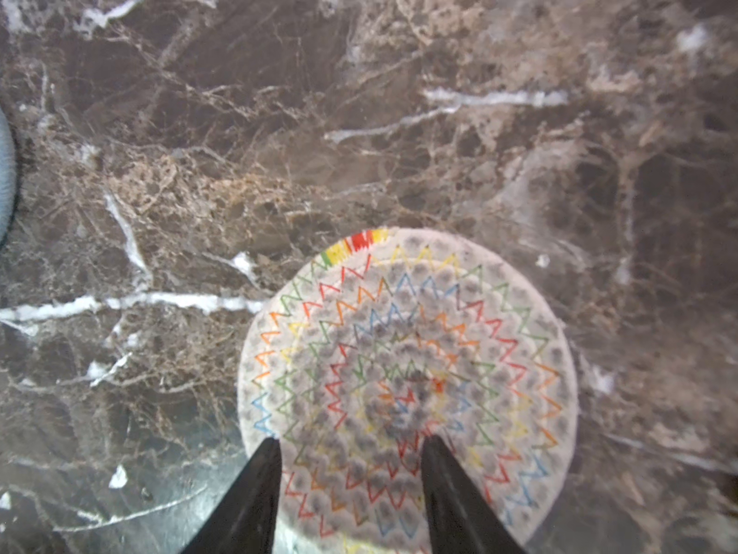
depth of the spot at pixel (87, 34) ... 12.3 cm
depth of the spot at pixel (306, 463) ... 10.1 cm
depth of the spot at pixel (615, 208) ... 10.6 cm
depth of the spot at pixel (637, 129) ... 10.7 cm
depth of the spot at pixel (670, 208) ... 10.5 cm
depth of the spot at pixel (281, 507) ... 10.1 cm
